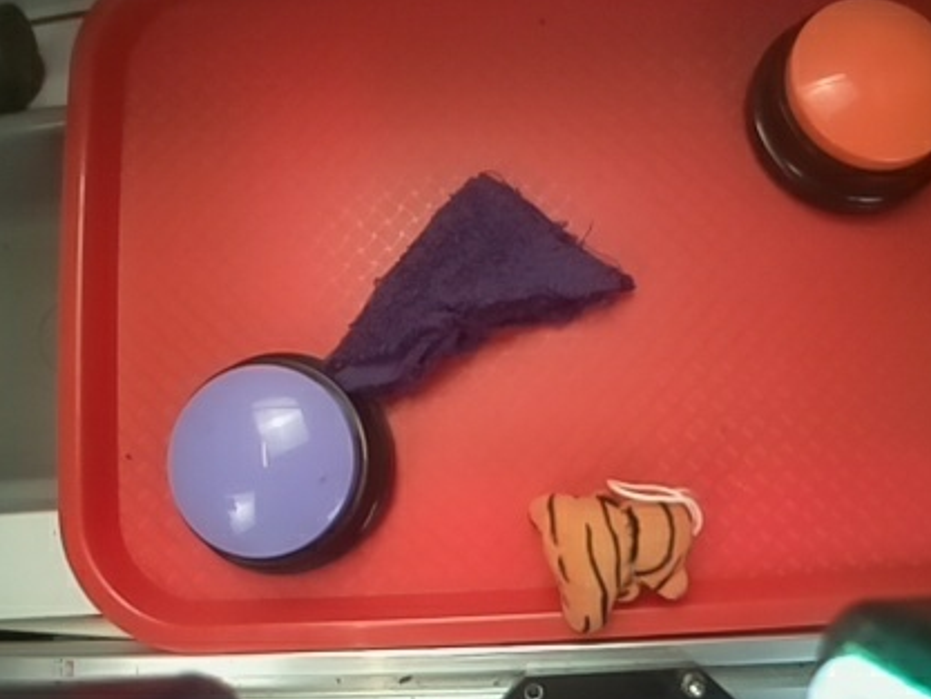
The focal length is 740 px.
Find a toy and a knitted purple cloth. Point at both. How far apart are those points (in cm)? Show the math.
Toy: pixel (615, 546), depth ≈ 26.0 cm
Knitted purple cloth: pixel (458, 300), depth ≈ 27.3 cm
Difference in the image plane ≈ 10.6 cm
Depth difference = 27.3 - 26.0 = 1.3 cm
Straight-line distance = √(difference in the image plane² + depth difference²) = √(10.6² + 1.3²) = 10.7 cm
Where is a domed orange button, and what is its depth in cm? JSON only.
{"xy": [871, 92], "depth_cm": 27.7}
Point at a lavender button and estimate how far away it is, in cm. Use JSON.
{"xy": [269, 463], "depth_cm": 26.2}
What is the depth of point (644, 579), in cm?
26.7
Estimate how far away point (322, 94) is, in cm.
30.7
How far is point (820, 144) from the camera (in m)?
0.284
